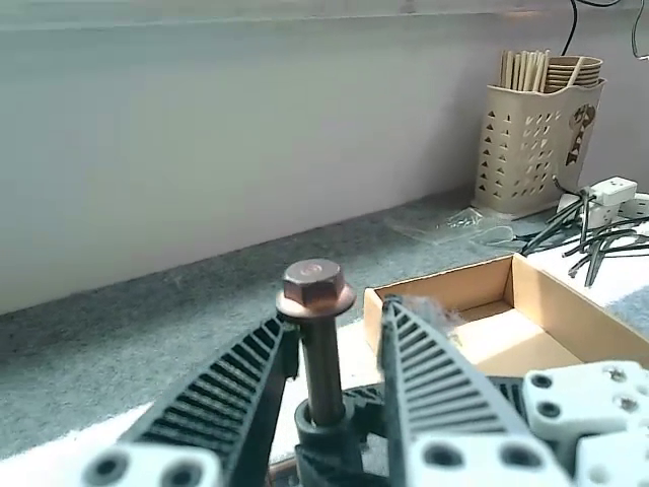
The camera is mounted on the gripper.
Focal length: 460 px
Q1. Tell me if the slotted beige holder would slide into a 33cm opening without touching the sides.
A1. yes

